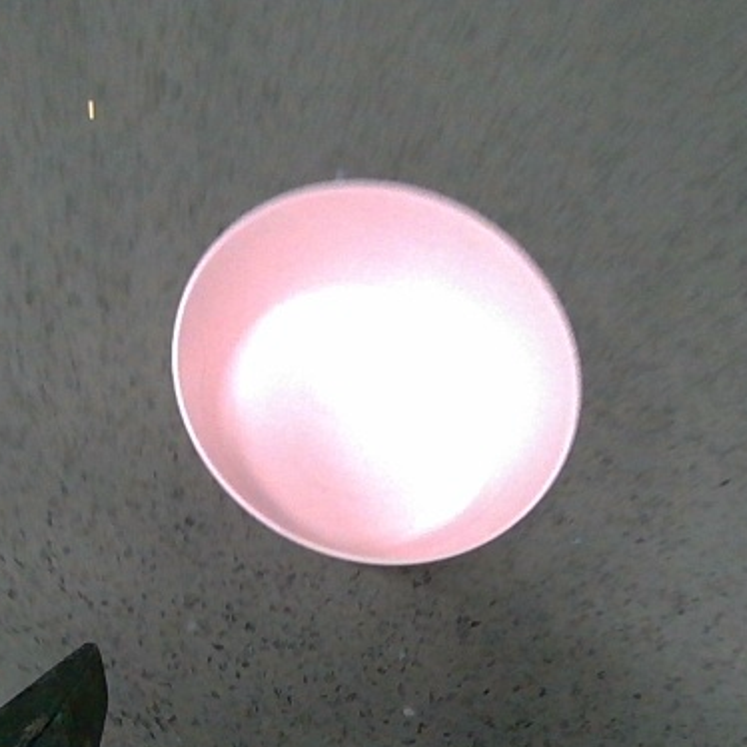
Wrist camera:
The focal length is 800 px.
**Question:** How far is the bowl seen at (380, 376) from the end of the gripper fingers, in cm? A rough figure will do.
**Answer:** roughly 18 cm

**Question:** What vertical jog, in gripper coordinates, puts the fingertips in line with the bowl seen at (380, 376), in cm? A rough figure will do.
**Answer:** down by 3 cm

